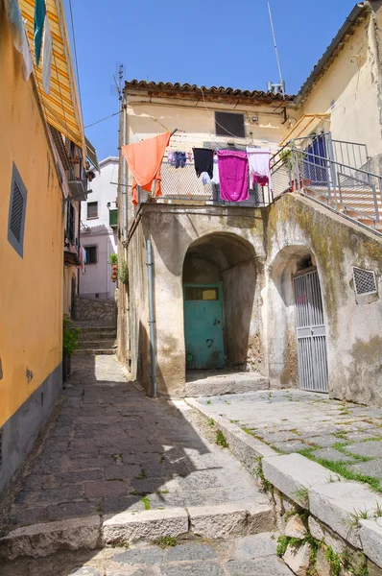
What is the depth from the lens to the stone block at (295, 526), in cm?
311.5
